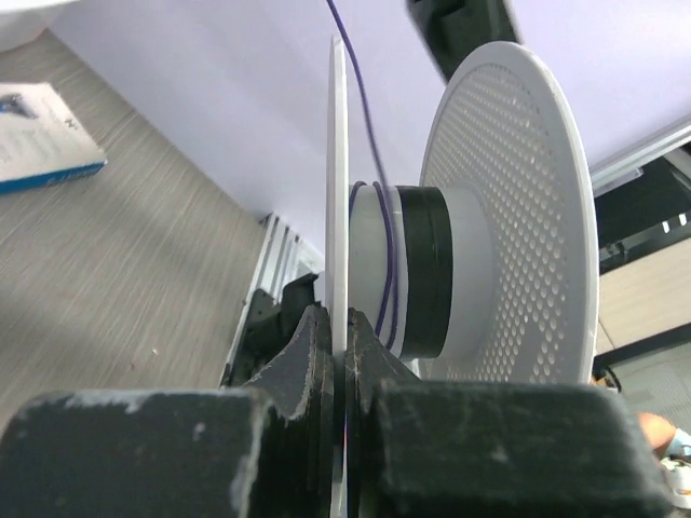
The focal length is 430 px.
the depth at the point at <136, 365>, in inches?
18.4 inches.
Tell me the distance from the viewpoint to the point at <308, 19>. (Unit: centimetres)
63.5 centimetres.
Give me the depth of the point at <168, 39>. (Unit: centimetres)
65.1 centimetres.
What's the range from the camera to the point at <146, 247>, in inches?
22.0 inches.
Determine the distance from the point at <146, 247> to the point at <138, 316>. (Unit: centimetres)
10.4 centimetres.
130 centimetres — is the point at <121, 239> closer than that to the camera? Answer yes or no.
Yes.
